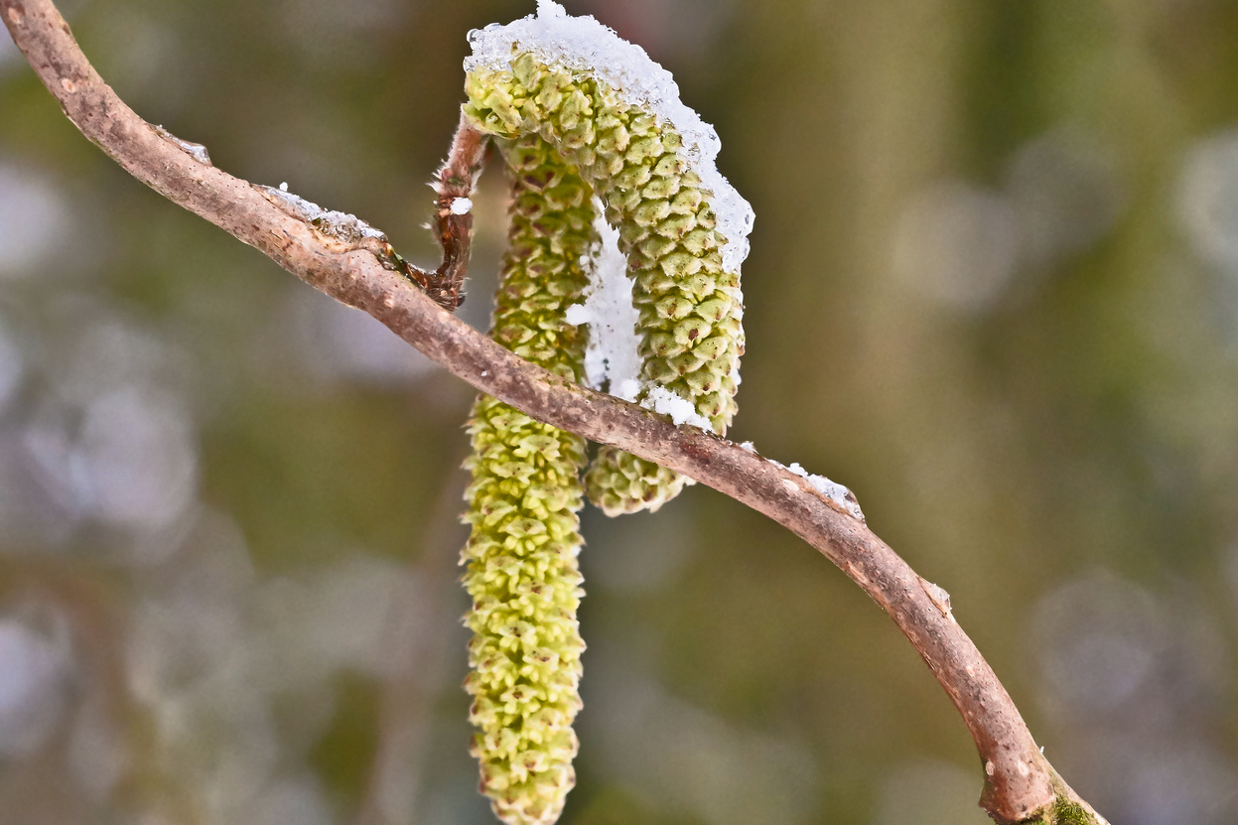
* **Euclidean the brown twig seen at column 461, row 220–the catkin scale seen at column 528, row 509 (cm):** 2.0
* **the melting snow seen at column 632, row 87 length estimate (cm):** 2.0
